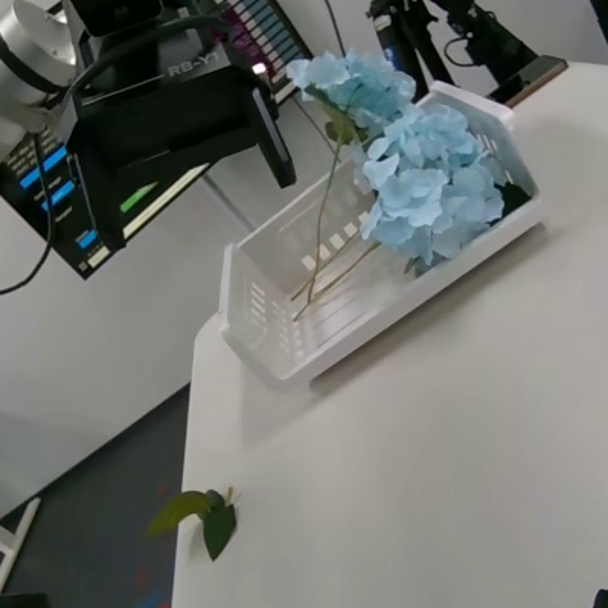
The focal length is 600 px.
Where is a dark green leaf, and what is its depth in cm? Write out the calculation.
Pixel: (217, 528)
Edge pixels: (219, 508), (219, 555)
Apparent size = 555 - 508 = 47 px
Physical size ≈ 4.5 cm
Depth = focal length · physical size / apparent size = 600 · 4.5 / 47 = 57.4 cm
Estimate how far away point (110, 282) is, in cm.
251.5
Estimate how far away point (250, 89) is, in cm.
33.8
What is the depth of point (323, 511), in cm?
51.4
